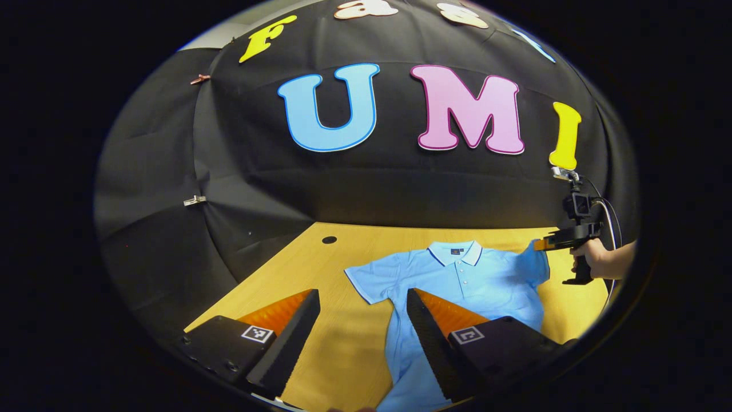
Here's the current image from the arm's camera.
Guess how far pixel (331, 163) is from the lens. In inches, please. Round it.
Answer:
22 inches.
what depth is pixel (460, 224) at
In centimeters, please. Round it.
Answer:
60 centimeters.
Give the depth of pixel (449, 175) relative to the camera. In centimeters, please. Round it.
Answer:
50 centimeters.
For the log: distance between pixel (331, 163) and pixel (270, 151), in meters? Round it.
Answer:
0.25 meters.
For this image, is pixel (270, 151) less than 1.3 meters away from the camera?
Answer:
Yes.
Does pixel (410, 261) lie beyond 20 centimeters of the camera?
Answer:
Yes.
